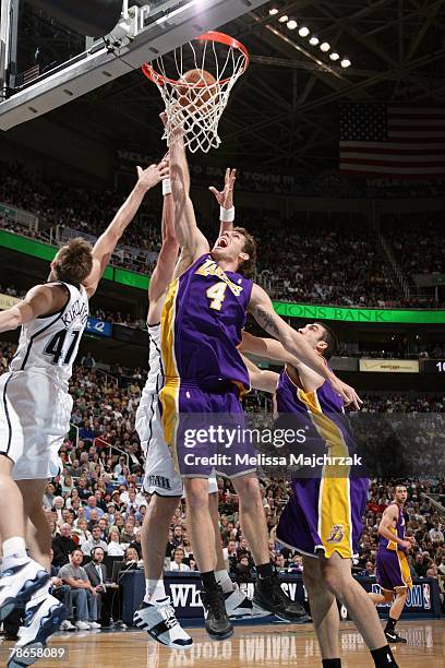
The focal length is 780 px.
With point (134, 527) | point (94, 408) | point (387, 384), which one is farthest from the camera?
point (387, 384)

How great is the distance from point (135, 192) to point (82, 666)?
352 centimetres

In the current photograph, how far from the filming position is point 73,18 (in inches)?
194

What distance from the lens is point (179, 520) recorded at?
554 inches

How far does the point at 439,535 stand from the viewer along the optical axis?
19484 mm

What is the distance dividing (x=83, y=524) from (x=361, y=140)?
1999 centimetres

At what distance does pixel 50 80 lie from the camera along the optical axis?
5648 millimetres

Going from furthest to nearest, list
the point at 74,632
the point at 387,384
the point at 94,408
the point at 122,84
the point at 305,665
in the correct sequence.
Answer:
the point at 387,384 > the point at 122,84 > the point at 94,408 > the point at 74,632 > the point at 305,665

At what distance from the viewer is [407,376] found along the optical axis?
111 feet

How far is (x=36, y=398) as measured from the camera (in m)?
4.77

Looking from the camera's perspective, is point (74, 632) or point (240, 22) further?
point (240, 22)

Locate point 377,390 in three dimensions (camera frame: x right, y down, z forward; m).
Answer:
(6.83, 2.47, 34.41)

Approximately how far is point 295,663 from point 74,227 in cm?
2260

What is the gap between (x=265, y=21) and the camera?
79.6ft

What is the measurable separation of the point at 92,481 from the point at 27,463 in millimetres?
11111

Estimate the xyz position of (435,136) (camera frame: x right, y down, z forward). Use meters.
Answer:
(7.40, -6.83, 27.19)

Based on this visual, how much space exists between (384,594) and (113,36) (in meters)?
8.63

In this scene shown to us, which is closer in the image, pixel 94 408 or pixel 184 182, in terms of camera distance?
pixel 184 182

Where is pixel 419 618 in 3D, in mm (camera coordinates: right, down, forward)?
(4065, 5867, 16172)

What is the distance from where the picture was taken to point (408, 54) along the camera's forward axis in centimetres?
2705

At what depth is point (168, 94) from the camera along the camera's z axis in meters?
6.18

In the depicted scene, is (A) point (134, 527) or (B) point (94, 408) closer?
(A) point (134, 527)

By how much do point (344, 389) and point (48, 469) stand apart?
186cm
